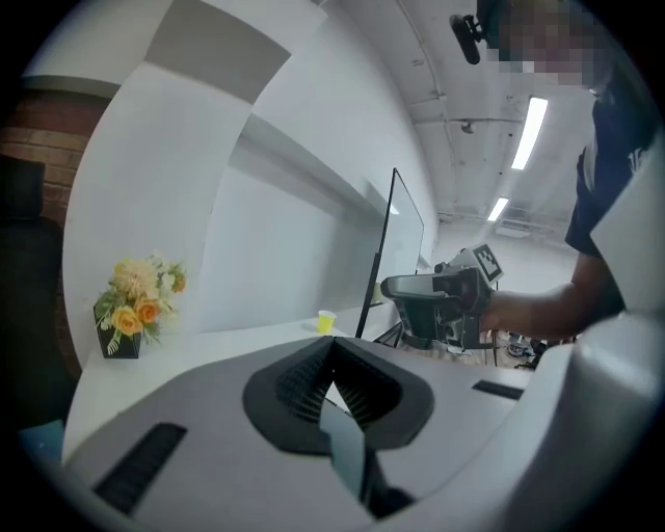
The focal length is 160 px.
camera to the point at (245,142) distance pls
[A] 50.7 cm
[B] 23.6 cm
A
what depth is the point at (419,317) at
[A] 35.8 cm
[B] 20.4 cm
B
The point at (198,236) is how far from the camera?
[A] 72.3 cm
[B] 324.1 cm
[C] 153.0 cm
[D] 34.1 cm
D
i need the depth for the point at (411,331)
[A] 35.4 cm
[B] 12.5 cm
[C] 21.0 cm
C
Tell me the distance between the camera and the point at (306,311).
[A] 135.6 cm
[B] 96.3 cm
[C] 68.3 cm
B
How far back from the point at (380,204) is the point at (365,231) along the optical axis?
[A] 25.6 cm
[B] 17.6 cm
B
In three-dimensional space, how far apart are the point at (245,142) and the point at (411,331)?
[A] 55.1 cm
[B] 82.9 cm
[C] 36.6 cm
B
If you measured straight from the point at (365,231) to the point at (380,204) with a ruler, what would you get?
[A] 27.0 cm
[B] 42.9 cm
A
